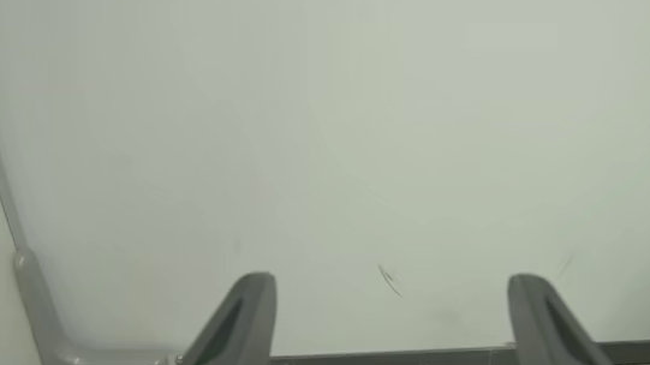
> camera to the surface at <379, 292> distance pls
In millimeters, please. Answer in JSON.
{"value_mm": 871}
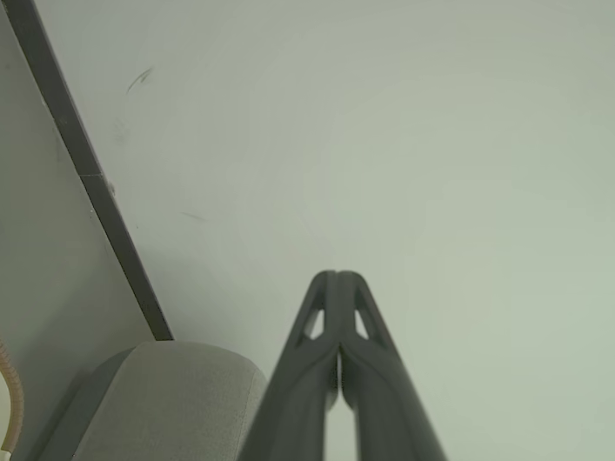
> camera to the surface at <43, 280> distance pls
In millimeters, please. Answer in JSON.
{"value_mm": 745}
